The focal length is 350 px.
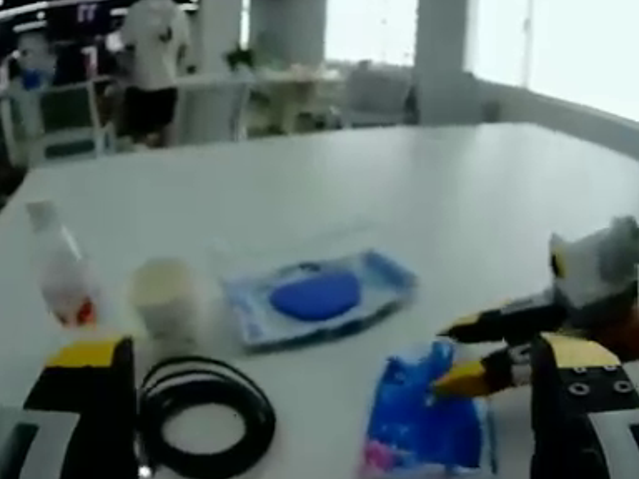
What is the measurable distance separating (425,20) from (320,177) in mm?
2780

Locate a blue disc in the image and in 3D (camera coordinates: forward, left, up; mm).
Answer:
(321, 293), at (402, -3, -62)

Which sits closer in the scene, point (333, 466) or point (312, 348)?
point (333, 466)

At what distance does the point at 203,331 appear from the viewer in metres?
0.35

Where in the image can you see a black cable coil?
(205,413)

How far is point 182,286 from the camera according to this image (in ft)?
0.97

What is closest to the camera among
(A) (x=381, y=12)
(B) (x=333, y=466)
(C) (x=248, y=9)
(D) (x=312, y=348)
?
(B) (x=333, y=466)

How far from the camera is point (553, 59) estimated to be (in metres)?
1.80

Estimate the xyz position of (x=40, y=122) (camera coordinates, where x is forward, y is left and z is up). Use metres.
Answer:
(1.621, 1.778, 0.660)

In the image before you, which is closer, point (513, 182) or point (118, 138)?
point (513, 182)

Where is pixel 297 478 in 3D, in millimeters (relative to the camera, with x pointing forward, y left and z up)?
(220, 18, -180)

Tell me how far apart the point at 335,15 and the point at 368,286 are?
445.7 cm

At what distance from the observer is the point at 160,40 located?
1.96m

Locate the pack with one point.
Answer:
(426,413)

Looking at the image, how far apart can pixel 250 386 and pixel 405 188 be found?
21.70 inches

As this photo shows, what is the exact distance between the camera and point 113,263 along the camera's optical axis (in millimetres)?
437

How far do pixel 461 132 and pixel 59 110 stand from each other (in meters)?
2.25

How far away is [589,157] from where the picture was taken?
3.798 ft

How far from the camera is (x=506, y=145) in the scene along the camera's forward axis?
117.2cm

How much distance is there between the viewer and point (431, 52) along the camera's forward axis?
2.71 meters
